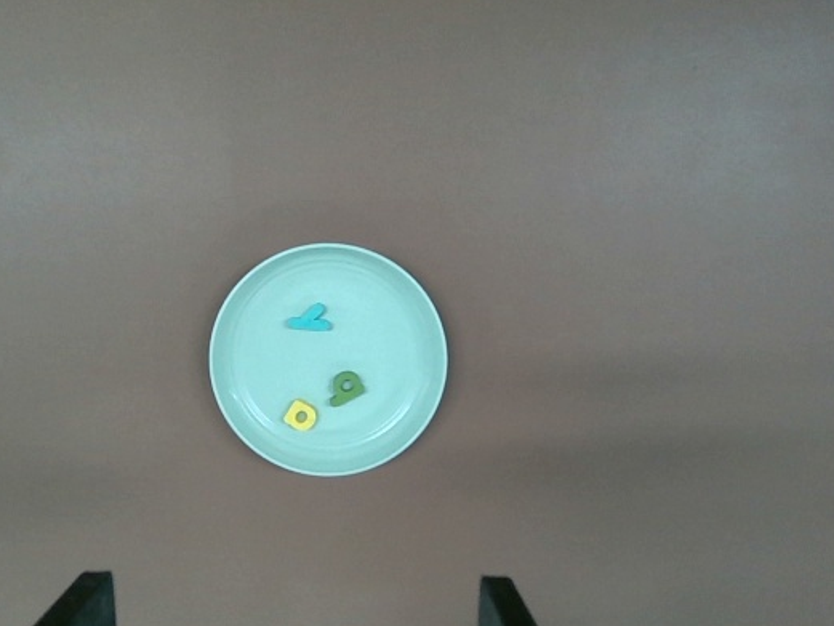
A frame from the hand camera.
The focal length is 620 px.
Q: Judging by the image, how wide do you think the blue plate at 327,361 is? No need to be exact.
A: 20 cm
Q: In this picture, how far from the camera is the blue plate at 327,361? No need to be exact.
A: 54 cm
